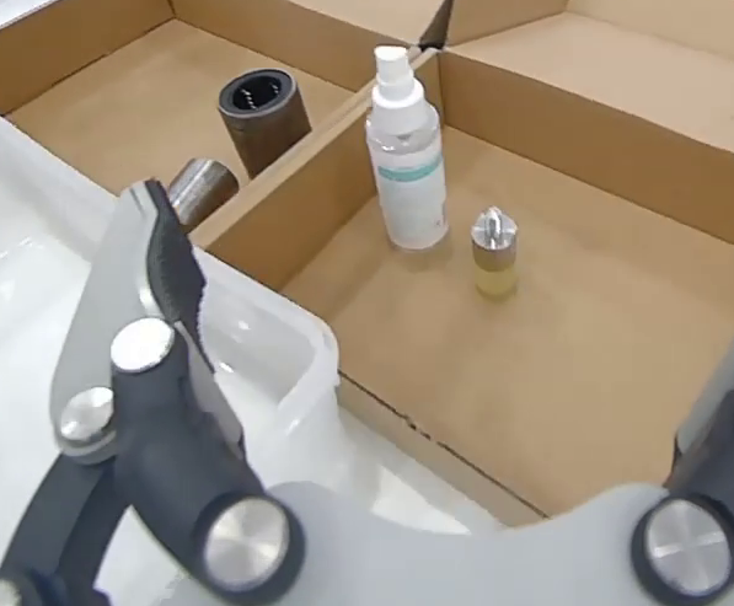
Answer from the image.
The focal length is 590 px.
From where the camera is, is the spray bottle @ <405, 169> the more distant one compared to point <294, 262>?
no

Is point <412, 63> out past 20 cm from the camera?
yes

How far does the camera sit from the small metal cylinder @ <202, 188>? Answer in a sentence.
It's about 37.8 cm away.

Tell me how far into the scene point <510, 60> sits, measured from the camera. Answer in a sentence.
The depth is 36.8 cm.

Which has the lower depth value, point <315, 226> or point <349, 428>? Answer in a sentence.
Pretty sure it's point <349, 428>.

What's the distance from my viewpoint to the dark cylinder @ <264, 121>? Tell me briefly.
Approximately 37.3 cm.

